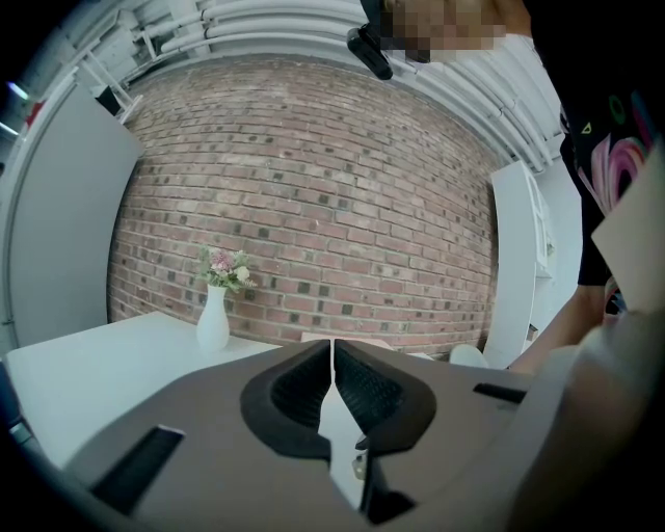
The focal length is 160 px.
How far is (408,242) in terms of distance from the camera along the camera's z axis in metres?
0.68

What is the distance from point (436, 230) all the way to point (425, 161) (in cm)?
41.4

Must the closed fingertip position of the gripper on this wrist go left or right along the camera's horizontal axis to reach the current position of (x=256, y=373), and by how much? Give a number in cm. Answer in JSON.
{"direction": "left", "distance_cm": 4.0}

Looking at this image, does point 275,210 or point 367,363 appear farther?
point 275,210

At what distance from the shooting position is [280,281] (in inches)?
22.69

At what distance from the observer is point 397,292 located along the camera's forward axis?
66.2cm

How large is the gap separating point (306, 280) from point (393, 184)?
1.969ft

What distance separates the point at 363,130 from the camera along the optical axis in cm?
66.9

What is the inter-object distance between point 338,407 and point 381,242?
1.957 feet

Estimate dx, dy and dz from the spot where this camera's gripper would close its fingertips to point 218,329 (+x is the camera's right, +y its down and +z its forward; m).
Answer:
(-0.361, 0.152, 0.294)

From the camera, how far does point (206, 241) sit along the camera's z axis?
52.8 centimetres

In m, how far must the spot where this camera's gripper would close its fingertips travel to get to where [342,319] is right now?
0.53

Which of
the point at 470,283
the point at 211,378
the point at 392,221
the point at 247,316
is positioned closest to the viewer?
the point at 211,378

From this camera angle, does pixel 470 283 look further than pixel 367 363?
Yes

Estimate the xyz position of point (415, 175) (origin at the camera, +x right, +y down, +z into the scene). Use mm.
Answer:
(435, -469, 711)

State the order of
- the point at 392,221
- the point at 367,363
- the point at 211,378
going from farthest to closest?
1. the point at 392,221
2. the point at 367,363
3. the point at 211,378

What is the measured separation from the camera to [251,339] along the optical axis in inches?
21.56

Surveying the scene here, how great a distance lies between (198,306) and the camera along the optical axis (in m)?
0.52

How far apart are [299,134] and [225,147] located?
0.35 m

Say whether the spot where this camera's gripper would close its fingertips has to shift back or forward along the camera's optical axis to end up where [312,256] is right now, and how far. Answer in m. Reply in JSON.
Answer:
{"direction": "forward", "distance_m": 0.491}

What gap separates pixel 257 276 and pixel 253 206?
281 millimetres

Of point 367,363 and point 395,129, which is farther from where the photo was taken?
point 395,129

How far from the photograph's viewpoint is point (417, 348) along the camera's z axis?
2.214 feet

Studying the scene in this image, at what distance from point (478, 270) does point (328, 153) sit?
3.581ft

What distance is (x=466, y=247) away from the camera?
0.76 meters

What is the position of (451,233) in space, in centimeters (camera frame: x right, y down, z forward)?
(65.6, -16.8, 74.0)

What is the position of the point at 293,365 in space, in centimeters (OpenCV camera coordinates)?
(-1.8, 4.7, 6.4)
